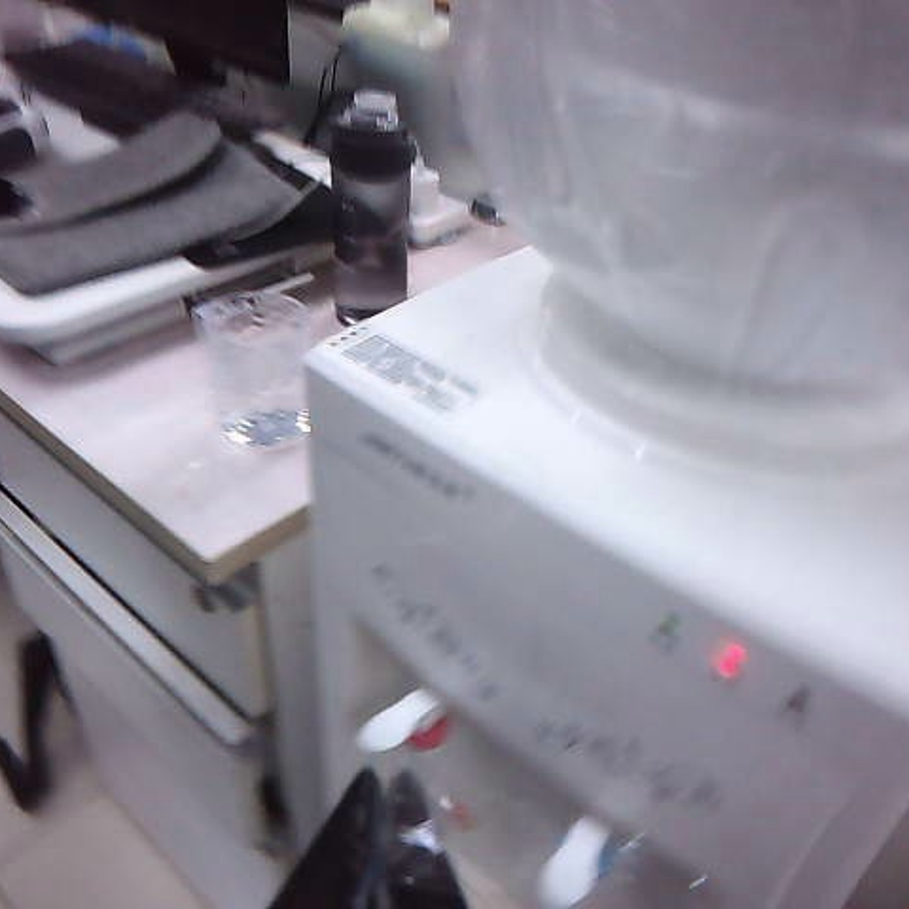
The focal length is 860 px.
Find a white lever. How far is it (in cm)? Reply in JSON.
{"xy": [394, 724], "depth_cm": 43.3}
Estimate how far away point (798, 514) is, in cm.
32.3
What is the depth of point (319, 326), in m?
0.840
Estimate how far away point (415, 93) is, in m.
1.083
